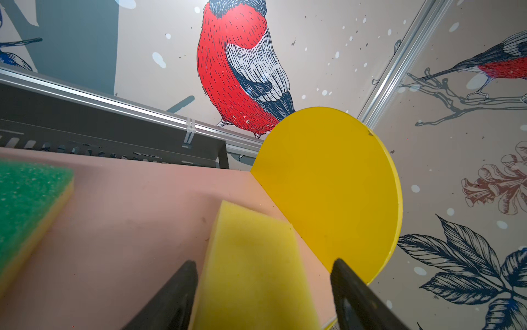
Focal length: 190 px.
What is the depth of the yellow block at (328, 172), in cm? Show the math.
Physical size ≈ 17.6 cm
Opposite edges: (285, 118), (391, 253)
Size in pixels = sqrt((391 - 285)^2 + (253 - 118)^2) = 172 px
Depth = focal length * physical size / size in pixels = 190 * 17.6 / 172 = 19.4 cm
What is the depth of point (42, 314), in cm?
8.5
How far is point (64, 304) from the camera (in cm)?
9.0
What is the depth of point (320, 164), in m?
0.210
